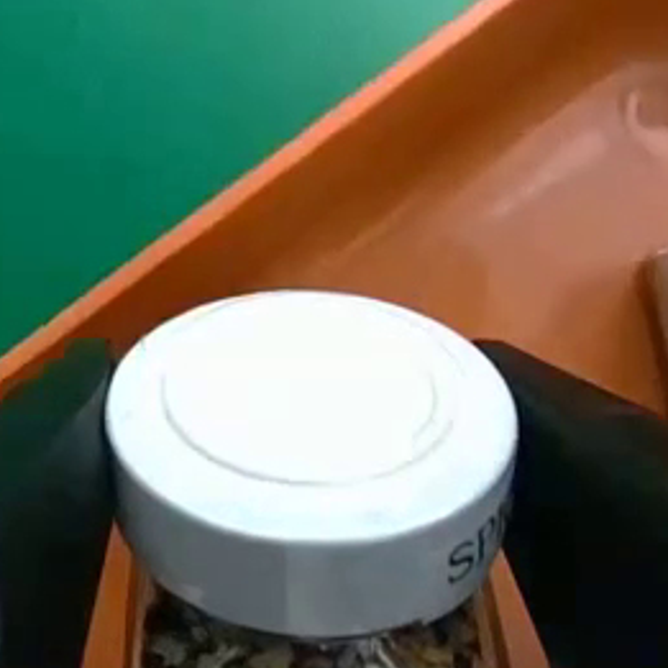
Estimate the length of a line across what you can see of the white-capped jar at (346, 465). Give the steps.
Real size ≈ 3.8 cm
Endpoints: (119, 465), (513, 465)
Size in pixels = 513 - 119 = 394 px
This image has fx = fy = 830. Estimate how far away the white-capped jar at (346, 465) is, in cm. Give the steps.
Distance from the camera = focal length * real size / size in pixels = 830 * 3.8 / 394 = 8.0 cm
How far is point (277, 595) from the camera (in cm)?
7.7
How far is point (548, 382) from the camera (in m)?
0.090
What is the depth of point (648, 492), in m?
0.067
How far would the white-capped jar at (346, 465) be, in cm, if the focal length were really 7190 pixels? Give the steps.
Distance from the camera = focal length * real size / size in pixels = 7190 * 3.8 / 394 = 69.3 cm
